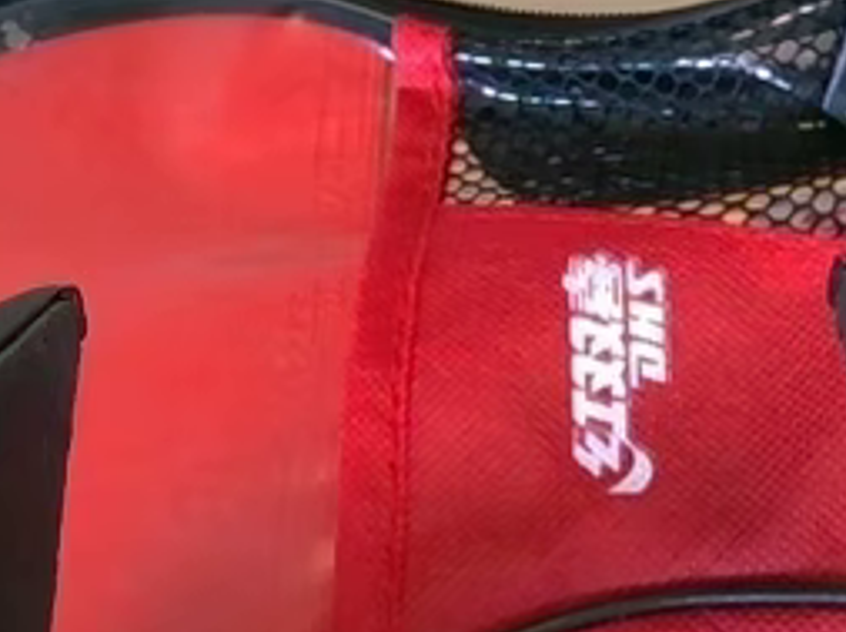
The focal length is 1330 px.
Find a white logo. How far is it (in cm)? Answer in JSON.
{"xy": [616, 369], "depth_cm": 20.3}
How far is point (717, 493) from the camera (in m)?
0.193
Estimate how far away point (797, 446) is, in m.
0.193
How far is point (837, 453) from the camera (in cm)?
19.2
